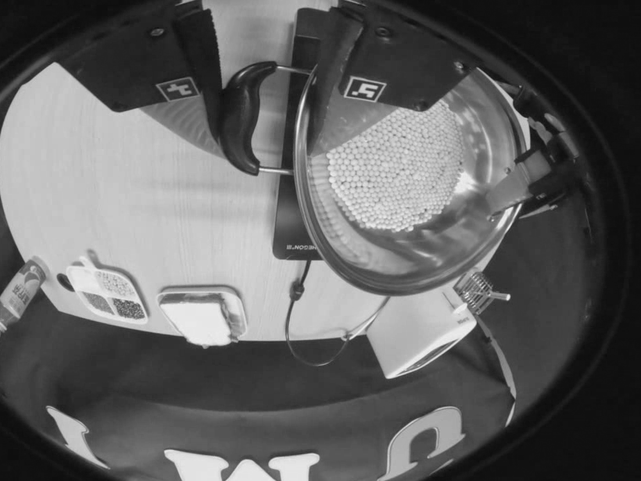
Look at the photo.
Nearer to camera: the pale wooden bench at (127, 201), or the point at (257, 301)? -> pale wooden bench at (127, 201)
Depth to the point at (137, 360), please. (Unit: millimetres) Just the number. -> 354
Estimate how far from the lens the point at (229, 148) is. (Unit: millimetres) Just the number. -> 101
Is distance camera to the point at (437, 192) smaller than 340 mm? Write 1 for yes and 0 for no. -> 1
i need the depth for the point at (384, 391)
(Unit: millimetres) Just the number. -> 466
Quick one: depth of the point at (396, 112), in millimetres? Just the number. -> 166
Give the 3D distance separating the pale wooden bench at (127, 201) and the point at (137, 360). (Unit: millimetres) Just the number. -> 504
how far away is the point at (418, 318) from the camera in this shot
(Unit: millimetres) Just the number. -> 348
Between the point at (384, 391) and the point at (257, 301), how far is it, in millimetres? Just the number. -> 474
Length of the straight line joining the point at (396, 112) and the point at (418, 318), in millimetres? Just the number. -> 352
